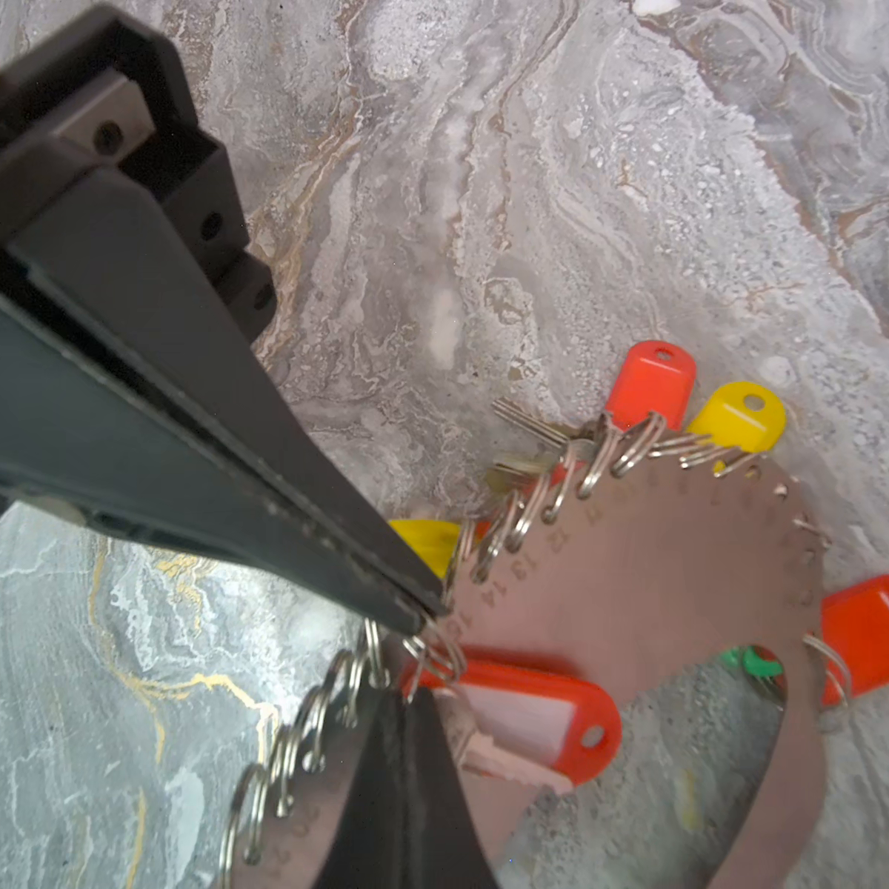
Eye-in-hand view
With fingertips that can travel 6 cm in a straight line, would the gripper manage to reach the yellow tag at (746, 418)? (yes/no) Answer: no
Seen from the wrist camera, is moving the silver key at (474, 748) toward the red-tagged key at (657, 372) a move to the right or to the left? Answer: right
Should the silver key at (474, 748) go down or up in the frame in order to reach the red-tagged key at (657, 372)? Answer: up
